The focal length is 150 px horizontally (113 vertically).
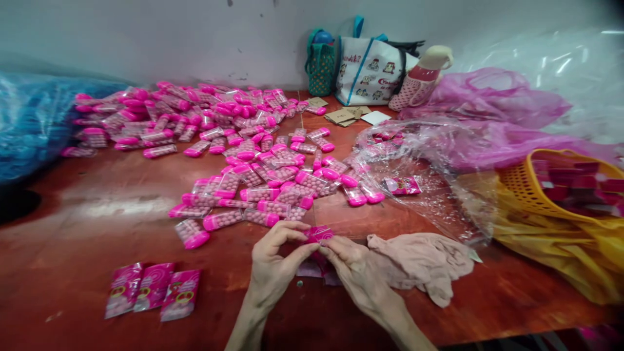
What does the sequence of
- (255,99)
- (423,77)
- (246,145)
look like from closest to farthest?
(246,145) < (423,77) < (255,99)

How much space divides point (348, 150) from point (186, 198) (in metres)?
0.403

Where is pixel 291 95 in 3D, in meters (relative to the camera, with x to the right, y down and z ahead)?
(-0.101, -0.435, 0.637)

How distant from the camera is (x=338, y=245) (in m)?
0.216

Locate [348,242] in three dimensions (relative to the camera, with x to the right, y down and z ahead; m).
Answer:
(0.050, 0.138, 0.233)

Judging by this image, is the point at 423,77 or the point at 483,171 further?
the point at 423,77

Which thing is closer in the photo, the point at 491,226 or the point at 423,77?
the point at 491,226

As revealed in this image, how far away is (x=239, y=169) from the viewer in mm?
342

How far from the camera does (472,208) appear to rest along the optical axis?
0.301 m

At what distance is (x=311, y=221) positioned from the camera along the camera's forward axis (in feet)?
1.026

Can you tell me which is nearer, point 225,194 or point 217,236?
point 217,236

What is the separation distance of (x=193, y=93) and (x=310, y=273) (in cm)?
66.0

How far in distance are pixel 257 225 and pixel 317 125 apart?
0.422 metres

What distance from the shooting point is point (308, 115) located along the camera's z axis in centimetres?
53.1

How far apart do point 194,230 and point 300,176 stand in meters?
0.242

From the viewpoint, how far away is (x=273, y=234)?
19.9 cm

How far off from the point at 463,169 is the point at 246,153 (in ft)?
1.512

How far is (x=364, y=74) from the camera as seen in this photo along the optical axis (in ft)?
1.568

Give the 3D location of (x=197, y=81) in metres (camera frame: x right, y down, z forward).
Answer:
(-0.437, -0.456, 0.565)

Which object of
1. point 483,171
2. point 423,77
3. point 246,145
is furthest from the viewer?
point 423,77

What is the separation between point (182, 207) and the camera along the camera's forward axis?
1.024 feet

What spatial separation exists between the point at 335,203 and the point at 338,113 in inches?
16.05

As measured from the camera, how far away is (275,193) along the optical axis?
0.323 m
